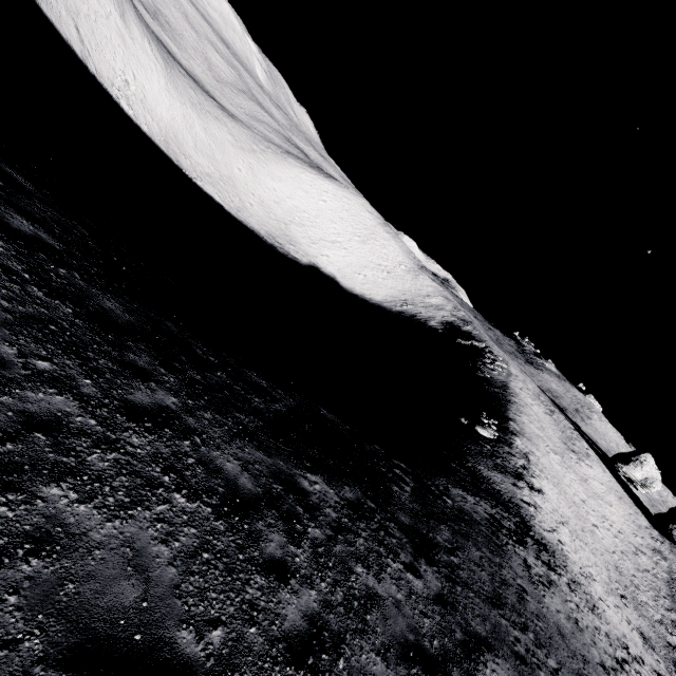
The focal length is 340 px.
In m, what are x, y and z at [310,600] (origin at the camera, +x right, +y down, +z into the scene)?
(-0.45, 4.24, 5.46)

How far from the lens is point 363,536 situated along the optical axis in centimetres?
812

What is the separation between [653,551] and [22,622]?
69813 millimetres

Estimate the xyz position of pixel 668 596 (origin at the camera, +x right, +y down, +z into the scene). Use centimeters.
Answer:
(3970, 3106, 4066)

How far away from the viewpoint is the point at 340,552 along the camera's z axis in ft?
22.9

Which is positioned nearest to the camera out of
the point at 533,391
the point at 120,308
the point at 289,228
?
the point at 120,308

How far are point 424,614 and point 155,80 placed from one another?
247ft

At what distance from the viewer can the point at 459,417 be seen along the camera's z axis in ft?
108

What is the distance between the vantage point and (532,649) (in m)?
11.0

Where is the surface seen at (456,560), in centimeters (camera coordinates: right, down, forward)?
(404, 755, 1148)

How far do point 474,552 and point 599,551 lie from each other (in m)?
35.1

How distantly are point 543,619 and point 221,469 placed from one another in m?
15.6

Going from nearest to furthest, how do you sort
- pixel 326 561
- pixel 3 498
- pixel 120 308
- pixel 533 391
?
pixel 3 498
pixel 326 561
pixel 120 308
pixel 533 391

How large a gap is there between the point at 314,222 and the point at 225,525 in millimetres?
79479

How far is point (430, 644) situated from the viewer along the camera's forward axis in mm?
7176

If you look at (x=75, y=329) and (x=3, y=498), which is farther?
(x=75, y=329)

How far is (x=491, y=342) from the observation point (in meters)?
68.7

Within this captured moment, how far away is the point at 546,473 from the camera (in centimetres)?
3794

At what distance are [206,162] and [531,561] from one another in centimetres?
7234

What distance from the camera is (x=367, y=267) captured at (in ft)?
256

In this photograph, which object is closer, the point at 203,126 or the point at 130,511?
the point at 130,511

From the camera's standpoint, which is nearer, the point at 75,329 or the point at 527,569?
the point at 75,329

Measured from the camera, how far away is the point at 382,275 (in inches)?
3066
